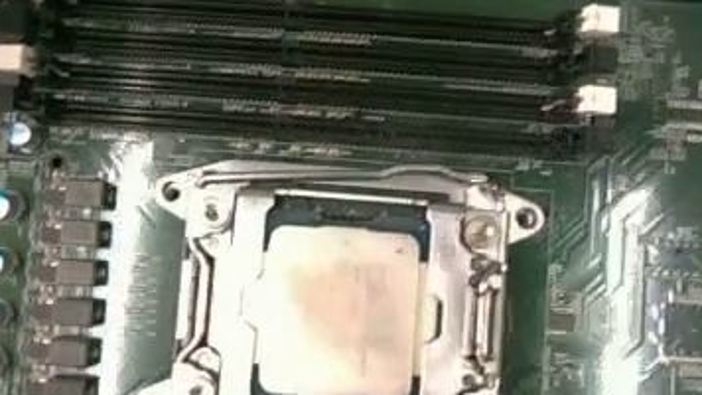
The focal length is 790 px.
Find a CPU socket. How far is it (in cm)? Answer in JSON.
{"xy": [342, 303], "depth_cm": 19.7}
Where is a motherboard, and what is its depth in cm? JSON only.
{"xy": [113, 200], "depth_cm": 20.8}
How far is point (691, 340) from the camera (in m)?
0.202
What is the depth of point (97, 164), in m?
0.210
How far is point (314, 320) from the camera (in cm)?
19.7
